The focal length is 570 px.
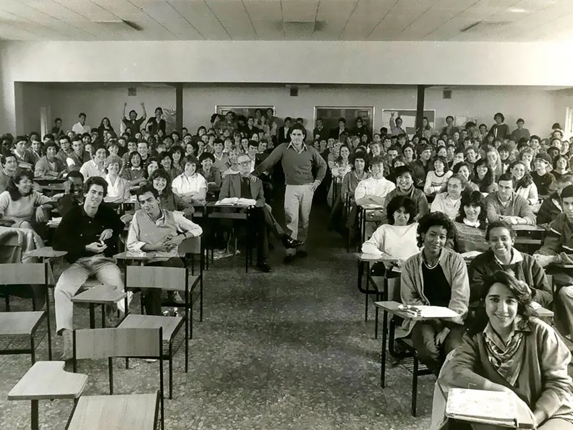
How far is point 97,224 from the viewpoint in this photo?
454 centimetres

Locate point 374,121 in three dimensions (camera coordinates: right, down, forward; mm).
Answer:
(2178, -2320, 14169)

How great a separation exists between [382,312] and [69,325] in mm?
2543

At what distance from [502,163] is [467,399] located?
7.71 metres

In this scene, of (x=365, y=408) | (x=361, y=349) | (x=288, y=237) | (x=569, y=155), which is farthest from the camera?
(x=569, y=155)

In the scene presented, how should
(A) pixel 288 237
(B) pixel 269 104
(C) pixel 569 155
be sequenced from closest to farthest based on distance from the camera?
1. (A) pixel 288 237
2. (C) pixel 569 155
3. (B) pixel 269 104

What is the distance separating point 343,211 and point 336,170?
1.55 m

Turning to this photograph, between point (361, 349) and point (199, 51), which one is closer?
point (361, 349)

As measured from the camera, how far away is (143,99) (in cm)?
1502

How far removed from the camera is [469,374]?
238 cm

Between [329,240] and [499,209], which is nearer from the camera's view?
[499,209]

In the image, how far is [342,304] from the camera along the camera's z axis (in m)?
5.19

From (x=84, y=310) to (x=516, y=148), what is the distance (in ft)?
28.2

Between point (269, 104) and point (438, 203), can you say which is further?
point (269, 104)

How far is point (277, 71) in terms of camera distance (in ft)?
35.3

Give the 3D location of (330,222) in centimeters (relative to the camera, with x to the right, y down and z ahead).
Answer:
(69, 12, 893)

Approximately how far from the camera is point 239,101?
46.8 ft

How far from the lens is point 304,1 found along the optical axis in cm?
745

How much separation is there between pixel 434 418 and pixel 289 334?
2.00 meters

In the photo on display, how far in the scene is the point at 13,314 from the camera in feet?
11.5

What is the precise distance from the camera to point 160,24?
915cm

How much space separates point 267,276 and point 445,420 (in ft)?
12.7

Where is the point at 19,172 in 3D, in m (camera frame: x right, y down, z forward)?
(-2.84, -0.45, 6.03)
